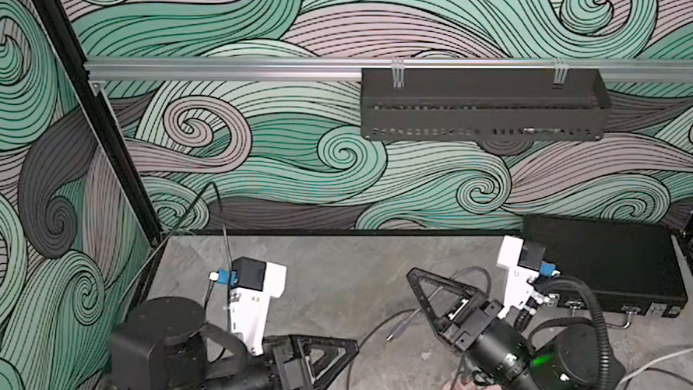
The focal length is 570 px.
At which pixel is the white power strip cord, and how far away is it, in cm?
(673, 354), 96.8 cm
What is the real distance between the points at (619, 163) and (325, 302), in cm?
65.8
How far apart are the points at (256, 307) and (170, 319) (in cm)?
10.1
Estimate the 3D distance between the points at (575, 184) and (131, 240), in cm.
94.4
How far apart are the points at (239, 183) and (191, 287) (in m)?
0.234
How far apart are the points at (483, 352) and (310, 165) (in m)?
0.707
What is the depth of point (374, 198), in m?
1.203
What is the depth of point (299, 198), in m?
1.230
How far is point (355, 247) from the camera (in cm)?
121.7
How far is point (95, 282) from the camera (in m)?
1.052
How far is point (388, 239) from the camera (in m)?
1.225
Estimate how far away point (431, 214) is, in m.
1.246
